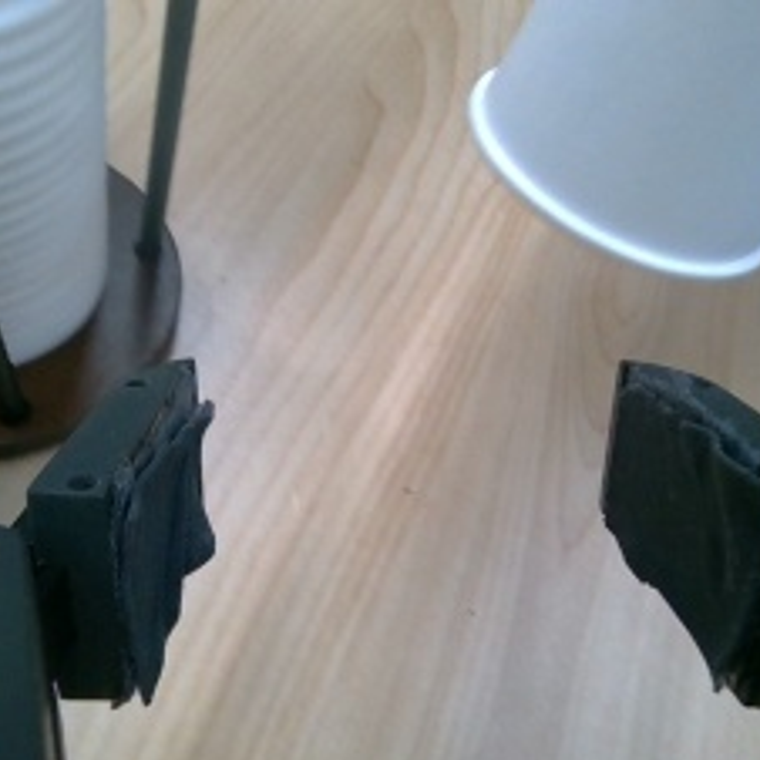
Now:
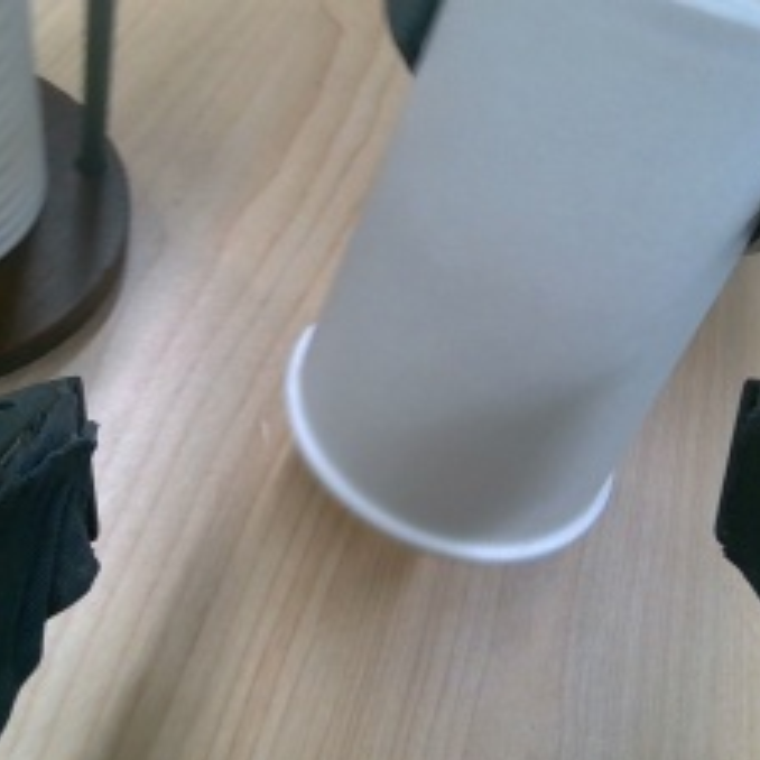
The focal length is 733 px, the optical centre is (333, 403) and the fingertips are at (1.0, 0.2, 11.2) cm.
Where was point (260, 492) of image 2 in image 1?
[289, 561]
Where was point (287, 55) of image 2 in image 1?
[331, 137]
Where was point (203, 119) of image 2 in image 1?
[251, 199]
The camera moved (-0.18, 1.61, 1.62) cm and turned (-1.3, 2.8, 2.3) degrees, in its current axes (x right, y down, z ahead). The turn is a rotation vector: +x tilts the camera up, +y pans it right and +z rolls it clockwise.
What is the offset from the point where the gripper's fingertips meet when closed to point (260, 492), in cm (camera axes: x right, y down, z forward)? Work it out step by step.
In image 1: (289, 561)
Lens distortion: small
With the camera's turn undone = (289, 561) rotated by (1.3, -2.8, -2.3) degrees = (259, 547)
Shift in y = 547 - 492 = 55 px
Pixels from centre = 547 - 403 = 144 px
Depth = (focal length * move down - pixels from centre * move ahead) / shift = (733 * 1.61 - 144 * 1.62) / 55 = (1180.13 - 233.28) / 55 = 946.85 / 55 = 17.2 cm
Right of the camera = (x - centre x) * depth / focal length = (260 - 333) * 17.2 / 733 = -1.7 cm
Down from the camera = (y - centre y) * depth / focal length = (492 - 403) * 17.2 / 733 = 2.1 cm
Offset = (right, down, depth) - fingertips = (-1.7, 2.1, 17.2) - (1.0, 0.2, 11.2) = (-2.7, 1.9, 6.0) cm
Between the fingers? no
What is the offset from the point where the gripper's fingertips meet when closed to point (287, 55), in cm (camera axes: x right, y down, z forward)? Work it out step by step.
In image 1: (331, 137)
Lens distortion: small
With the camera's turn undone = (331, 137) rotated by (1.3, -2.8, -2.3) degrees = (284, 119)
Shift in y = 119 - 55 = 64 px
Pixels from centre = 119 - 403 = -284 px
Depth = (focal length * move down - pixels from centre * move ahead) / shift = (733 * 1.61 - (-284) * 1.62) / 64 = (1180.13 - (-460.08)) / 64 = 1640.21 / 64 = 25.6 cm
Right of the camera = (x - centre x) * depth / focal length = (287 - 333) * 25.6 / 733 = -1.6 cm
Down from the camera = (y - centre y) * depth / focal length = (55 - 403) * 25.6 / 733 = -12.2 cm
Offset = (right, down, depth) - fingertips = (-1.6, -12.2, 25.6) - (1.0, 0.2, 11.2) = (-2.6, -12.4, 14.4) cm
Between the fingers? no
